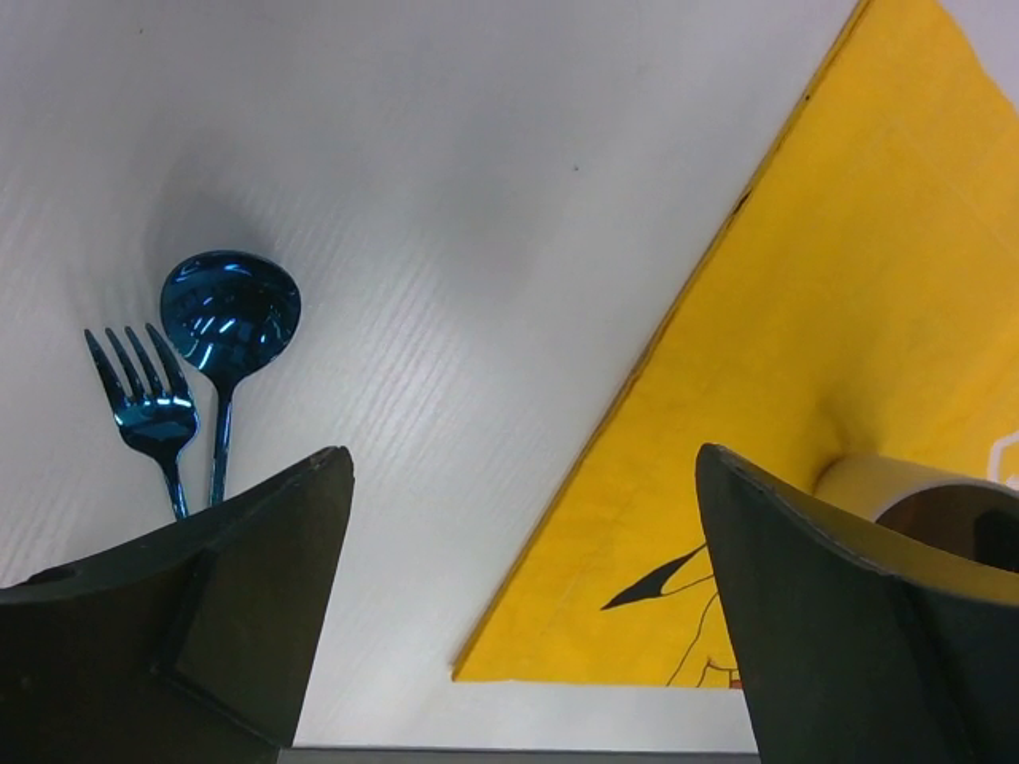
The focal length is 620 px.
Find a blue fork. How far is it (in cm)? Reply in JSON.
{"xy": [156, 417], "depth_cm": 20.4}
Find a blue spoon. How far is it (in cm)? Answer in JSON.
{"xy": [228, 303], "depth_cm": 17.9}
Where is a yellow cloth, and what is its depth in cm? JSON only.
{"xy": [844, 322], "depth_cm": 32.5}
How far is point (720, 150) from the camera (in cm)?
24.8
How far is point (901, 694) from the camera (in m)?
0.068
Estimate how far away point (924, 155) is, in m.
0.293
